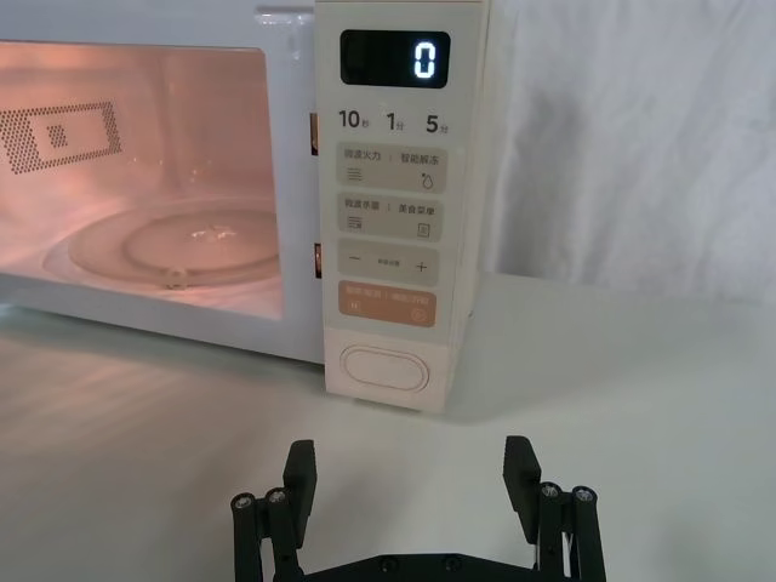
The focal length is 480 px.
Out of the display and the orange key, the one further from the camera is the orange key.
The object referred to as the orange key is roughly 5.9 centimeters long.
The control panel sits 30.3 centimeters from the camera.
